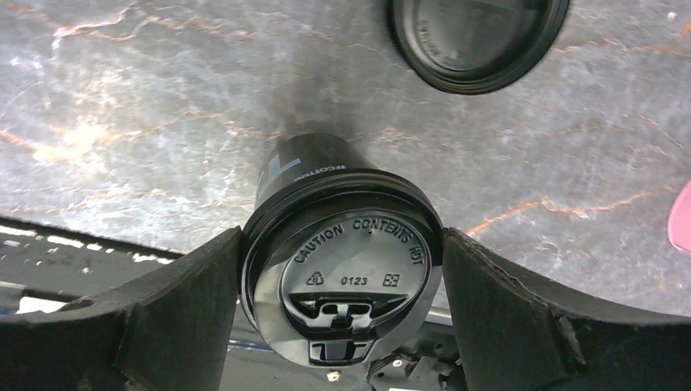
<question>In this picture, how far from the camera is point (628, 316)?
(a) 38 millimetres
(b) 62 millimetres</question>
<answer>b</answer>
<question>Is point (646, 69) less than 500 millimetres from the camera?
(a) No
(b) Yes</question>
<answer>b</answer>
<question>Is point (456, 297) farther from the camera than point (649, 141)?
(a) No
(b) Yes</question>
<answer>a</answer>
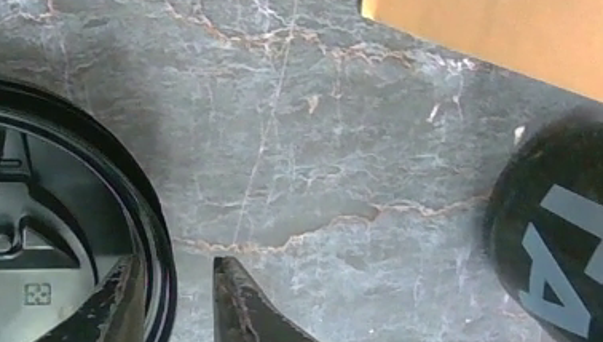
<question>In this picture, how far from the camera is point (67, 109)?
(a) 142 millimetres
(b) 295 millimetres</question>
<answer>a</answer>
<question>Is point (348, 171) less than 400 millimetres from the camera?
(a) Yes
(b) No</question>
<answer>a</answer>
<question>Is point (533, 66) farther from the camera than point (578, 224)?
(a) Yes
(b) No</question>
<answer>b</answer>
